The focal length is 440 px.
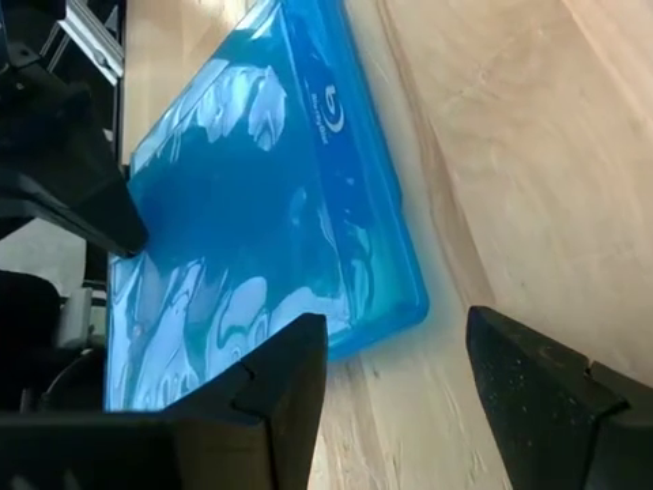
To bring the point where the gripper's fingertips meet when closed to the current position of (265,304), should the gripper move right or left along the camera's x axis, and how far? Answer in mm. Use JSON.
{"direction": "left", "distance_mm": 41}

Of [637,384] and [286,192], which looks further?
[286,192]

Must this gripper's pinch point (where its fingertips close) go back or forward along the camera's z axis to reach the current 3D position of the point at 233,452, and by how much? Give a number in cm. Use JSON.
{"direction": "back", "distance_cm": 6.1}

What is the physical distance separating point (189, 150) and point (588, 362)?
0.218m

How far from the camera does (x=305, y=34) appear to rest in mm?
177

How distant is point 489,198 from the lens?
112 mm

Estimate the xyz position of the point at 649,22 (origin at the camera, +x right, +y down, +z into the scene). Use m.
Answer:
(0.071, -0.049, 0.091)

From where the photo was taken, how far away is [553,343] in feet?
0.264

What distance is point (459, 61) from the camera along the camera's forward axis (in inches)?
4.95

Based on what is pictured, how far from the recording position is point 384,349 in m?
0.130

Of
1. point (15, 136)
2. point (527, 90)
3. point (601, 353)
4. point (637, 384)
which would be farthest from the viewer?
point (15, 136)

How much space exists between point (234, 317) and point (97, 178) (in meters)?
0.104

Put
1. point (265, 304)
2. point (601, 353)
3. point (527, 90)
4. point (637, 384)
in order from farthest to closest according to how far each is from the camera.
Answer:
point (265, 304) → point (527, 90) → point (601, 353) → point (637, 384)

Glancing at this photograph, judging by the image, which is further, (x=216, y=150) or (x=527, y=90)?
(x=216, y=150)

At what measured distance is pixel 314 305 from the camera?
150 mm

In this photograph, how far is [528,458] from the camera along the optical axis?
0.247ft

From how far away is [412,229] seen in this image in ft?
0.425

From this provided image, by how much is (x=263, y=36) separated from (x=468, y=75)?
0.384 ft

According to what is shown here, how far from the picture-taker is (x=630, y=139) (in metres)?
0.090

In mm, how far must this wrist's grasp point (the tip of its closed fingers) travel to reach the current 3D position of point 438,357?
18

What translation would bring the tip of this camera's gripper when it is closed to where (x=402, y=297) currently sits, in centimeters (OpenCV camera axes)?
(0.3, -0.4, 1.5)

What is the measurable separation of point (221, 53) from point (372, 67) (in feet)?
0.375

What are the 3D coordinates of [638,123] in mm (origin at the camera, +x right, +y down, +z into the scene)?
(67, -26, 90)

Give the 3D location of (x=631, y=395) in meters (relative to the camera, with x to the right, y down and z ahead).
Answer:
(0.044, 0.022, 0.060)

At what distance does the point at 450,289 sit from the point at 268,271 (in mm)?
80

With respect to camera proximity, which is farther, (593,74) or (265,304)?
(265,304)

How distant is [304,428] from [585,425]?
4.6cm
